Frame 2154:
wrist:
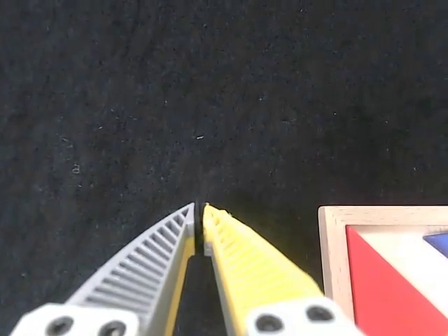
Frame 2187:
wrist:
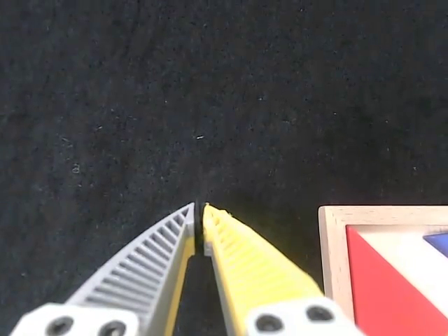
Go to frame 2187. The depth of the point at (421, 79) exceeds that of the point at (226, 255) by 0.089 m.
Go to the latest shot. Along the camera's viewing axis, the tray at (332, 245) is 0.158 m out.
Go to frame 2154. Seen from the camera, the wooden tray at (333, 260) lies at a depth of 0.156 m.
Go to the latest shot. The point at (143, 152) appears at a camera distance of 0.170 m.
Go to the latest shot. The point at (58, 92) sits 0.174 m from the camera.
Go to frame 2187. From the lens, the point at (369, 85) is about 0.191 m away.
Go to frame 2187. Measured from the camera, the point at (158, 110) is 0.176 m away.
